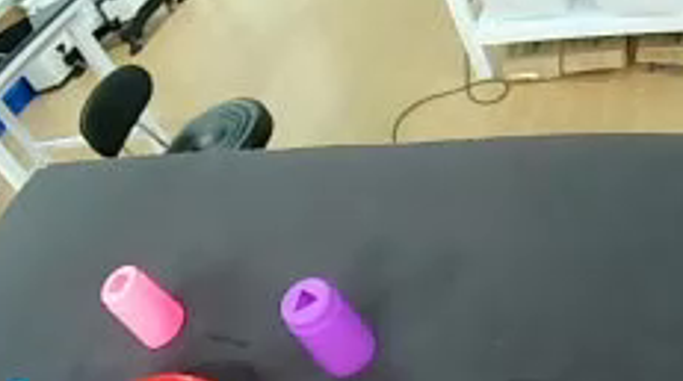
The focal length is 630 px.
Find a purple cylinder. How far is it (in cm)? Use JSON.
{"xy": [320, 317], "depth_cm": 32.0}
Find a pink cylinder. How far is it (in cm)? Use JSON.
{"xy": [137, 299], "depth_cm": 40.4}
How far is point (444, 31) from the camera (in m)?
2.09
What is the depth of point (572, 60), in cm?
159.9
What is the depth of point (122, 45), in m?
3.40
